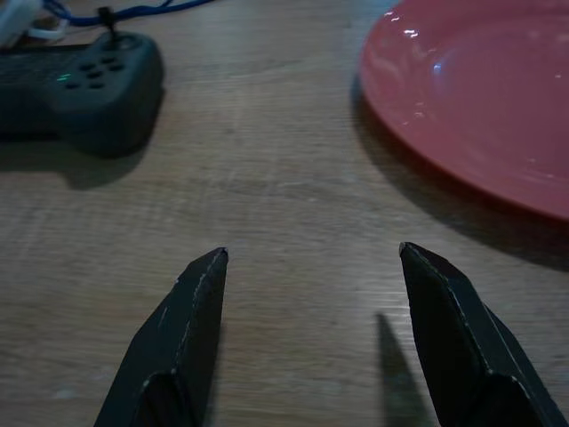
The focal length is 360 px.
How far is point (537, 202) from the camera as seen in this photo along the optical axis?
13.3 centimetres

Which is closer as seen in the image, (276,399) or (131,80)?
(276,399)

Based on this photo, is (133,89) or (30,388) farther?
(133,89)

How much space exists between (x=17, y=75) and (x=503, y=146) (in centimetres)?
26.7

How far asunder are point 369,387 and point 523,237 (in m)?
0.09

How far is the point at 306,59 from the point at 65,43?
0.21 metres

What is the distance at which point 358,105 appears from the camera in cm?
21.1

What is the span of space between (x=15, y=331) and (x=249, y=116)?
0.495ft

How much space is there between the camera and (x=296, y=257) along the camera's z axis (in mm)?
151

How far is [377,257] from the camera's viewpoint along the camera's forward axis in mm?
148

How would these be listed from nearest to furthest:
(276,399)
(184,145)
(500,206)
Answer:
(276,399), (500,206), (184,145)

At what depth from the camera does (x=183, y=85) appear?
0.790 ft

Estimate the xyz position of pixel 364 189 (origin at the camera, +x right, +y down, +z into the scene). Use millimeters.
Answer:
(36, -10, 171)

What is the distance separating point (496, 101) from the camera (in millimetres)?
194

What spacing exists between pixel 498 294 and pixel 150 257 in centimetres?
14.1

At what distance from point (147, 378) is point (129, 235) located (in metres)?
0.12

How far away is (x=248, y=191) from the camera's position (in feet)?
0.58

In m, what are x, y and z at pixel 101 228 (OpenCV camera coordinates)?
(-0.088, 0.008, 0.172)

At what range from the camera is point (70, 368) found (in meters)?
0.13

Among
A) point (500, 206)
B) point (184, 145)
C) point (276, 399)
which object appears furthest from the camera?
point (184, 145)

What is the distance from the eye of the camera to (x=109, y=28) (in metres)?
0.21

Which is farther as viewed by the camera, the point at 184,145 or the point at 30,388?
the point at 184,145

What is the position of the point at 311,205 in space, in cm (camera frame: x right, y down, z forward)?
(1.1, -0.3, 16.8)
